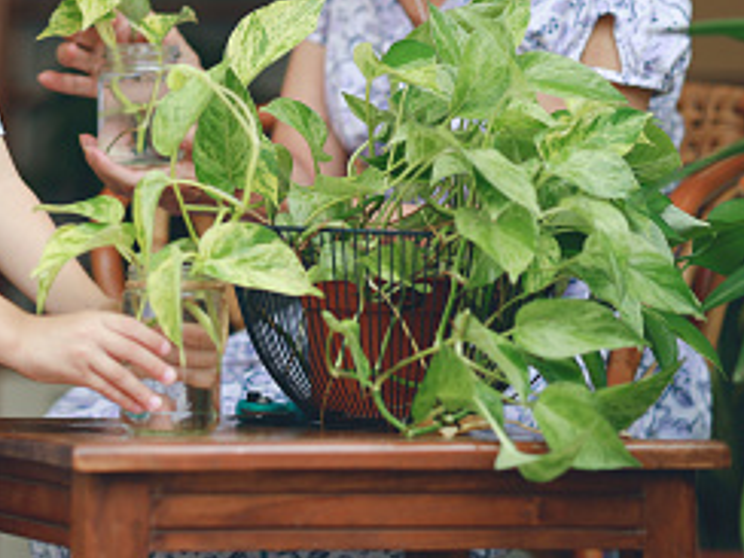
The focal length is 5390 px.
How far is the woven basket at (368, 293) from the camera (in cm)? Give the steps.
Edge pixels: (236, 291), (454, 291)
True size ≈ 11.6 cm
Apparent size = 454 - 236 = 218 px
Depth = focal length × true size / apparent size = 5390 × 11.6 / 218 = 286.8 cm
